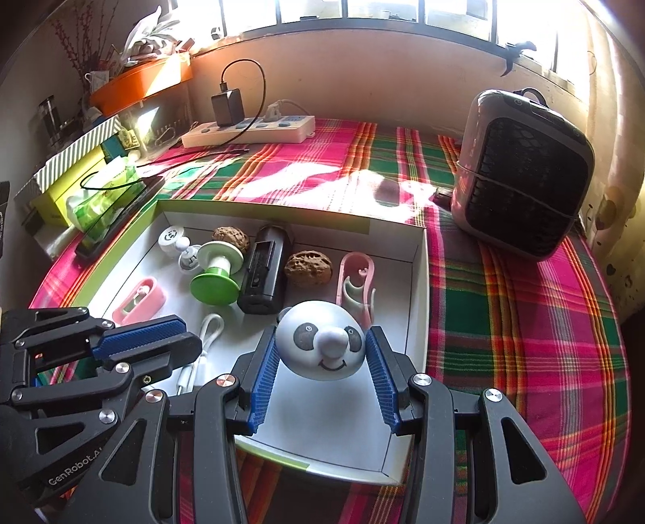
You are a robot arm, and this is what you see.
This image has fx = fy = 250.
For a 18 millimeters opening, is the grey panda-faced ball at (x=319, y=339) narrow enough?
no

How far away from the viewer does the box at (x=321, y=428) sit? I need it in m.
0.110 meters

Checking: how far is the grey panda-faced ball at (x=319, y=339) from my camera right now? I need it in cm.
10.3 centimeters

